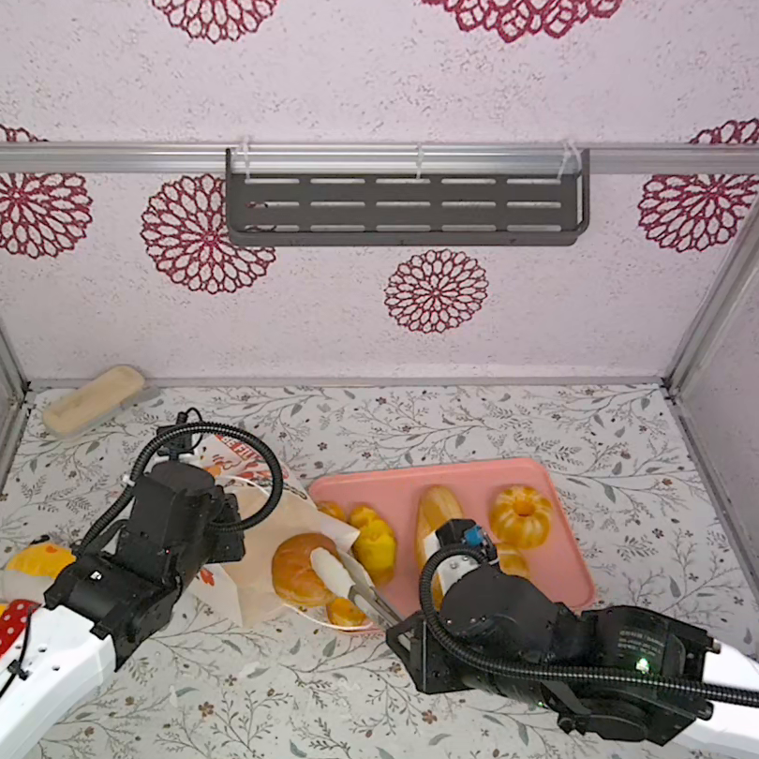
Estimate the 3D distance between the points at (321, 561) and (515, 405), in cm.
56.4
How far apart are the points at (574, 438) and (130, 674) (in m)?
0.79
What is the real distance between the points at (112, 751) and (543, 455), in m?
0.77
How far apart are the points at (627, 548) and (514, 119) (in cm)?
62.3
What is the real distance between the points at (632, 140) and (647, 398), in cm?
46.1
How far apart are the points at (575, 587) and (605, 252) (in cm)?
52.0
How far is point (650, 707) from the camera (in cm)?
44.5
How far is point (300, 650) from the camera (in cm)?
92.9
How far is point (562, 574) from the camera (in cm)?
99.1
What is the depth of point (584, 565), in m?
1.01
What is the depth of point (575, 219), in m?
0.94
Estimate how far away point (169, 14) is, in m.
0.82
